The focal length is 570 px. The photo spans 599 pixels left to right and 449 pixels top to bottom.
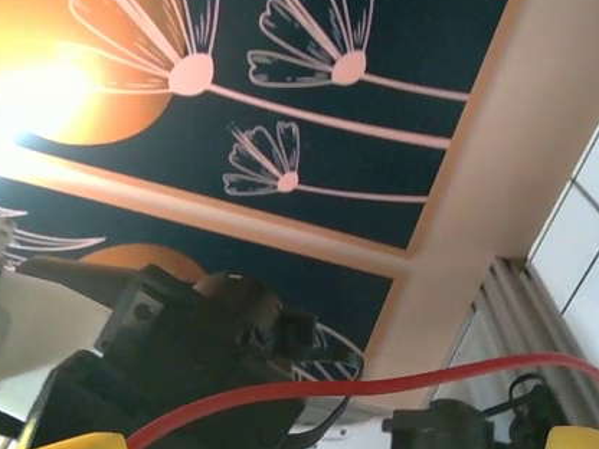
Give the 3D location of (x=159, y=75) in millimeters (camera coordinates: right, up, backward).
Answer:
(-152, 162, -632)

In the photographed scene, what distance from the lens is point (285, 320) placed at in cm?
27.9

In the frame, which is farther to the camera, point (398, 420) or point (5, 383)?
point (398, 420)

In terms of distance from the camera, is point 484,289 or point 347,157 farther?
point 484,289

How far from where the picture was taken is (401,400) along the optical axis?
0.807m

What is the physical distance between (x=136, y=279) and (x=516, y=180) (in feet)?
1.852

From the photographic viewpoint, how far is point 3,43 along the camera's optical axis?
628 mm

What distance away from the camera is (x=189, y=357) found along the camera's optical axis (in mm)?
171

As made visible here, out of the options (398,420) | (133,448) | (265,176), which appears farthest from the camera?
(265,176)

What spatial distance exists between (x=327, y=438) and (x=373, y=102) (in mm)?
360

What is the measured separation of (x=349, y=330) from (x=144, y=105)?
0.386m

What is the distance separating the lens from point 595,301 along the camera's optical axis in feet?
1.557

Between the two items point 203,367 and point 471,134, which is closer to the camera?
point 203,367

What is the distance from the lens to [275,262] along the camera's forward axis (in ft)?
2.389

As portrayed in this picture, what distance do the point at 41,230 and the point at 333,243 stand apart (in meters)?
0.368

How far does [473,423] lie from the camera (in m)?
0.414

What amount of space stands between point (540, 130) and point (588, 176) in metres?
0.102

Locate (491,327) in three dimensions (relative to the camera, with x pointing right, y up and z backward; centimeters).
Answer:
(22.8, -12.2, -65.8)

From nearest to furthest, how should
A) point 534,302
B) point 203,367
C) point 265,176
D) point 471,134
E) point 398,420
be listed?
point 203,367 < point 398,420 < point 534,302 < point 471,134 < point 265,176

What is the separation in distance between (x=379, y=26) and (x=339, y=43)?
4.5cm

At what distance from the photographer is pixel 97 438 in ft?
0.281

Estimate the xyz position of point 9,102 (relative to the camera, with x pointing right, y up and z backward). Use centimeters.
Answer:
(-32.6, 13.6, -65.6)

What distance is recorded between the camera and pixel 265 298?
0.271 m
